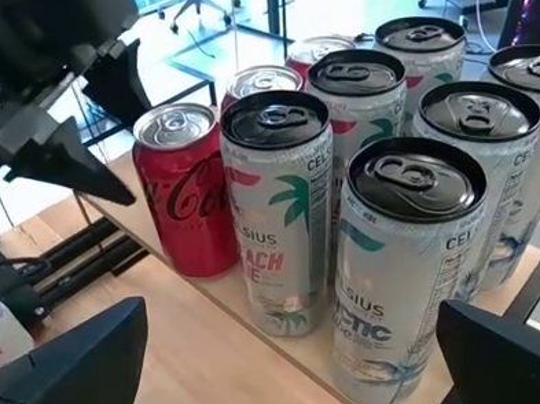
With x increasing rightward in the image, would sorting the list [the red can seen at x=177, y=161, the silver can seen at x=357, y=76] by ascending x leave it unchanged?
Yes
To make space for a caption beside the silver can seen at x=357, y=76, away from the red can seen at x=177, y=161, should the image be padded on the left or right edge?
Right
